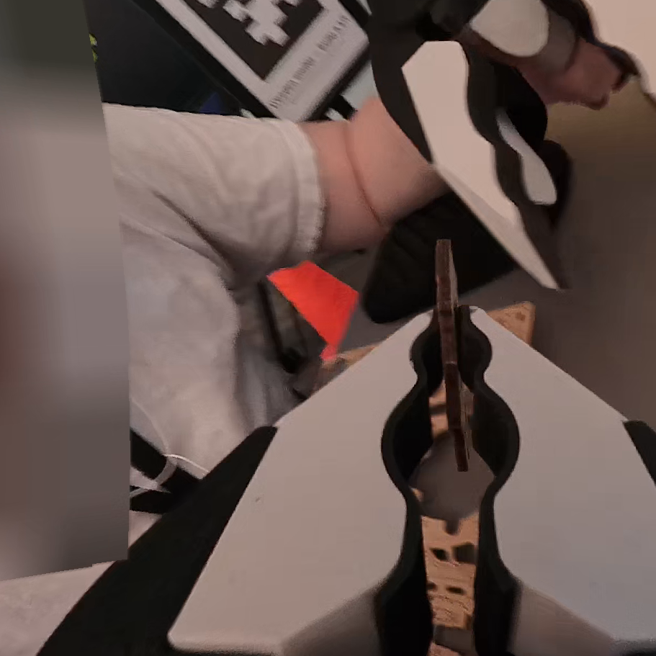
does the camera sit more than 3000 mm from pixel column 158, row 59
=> no
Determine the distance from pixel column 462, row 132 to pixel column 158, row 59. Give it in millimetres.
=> about 1556 mm
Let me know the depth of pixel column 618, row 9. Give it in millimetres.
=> about 152 mm
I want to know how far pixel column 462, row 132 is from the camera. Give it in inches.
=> about 7.6 in
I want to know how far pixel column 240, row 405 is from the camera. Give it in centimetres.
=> about 41.1 cm
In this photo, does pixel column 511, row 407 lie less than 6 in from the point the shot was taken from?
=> yes
